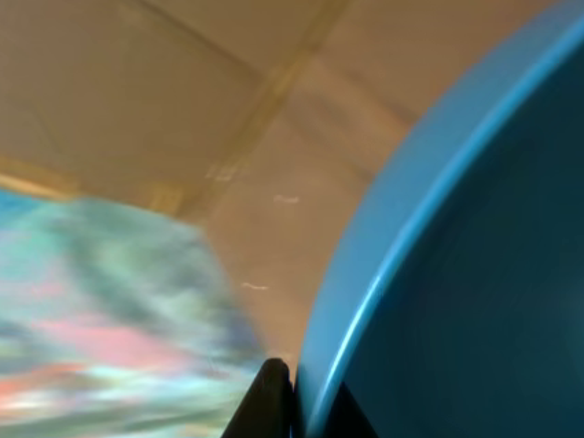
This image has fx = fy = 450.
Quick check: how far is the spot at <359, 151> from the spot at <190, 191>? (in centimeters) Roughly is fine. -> 24 cm
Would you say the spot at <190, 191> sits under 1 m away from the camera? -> yep
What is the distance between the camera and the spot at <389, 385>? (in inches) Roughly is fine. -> 4 in
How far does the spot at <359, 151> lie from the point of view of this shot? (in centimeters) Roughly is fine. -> 43 cm
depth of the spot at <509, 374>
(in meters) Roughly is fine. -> 0.12 m
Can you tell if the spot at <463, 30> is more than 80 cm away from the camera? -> nope
